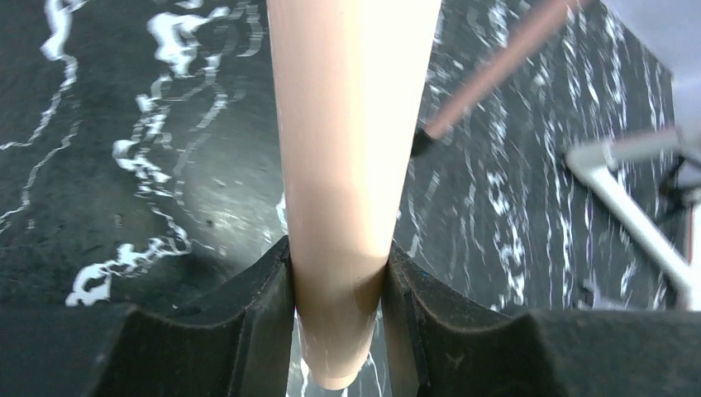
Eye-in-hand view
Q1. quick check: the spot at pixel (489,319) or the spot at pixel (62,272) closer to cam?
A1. the spot at pixel (489,319)

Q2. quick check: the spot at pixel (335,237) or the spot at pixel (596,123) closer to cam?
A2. the spot at pixel (335,237)

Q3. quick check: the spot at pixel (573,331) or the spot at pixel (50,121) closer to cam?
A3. the spot at pixel (573,331)

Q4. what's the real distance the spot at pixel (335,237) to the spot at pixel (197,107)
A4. 16.3 centimeters

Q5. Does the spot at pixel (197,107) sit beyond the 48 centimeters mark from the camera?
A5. no

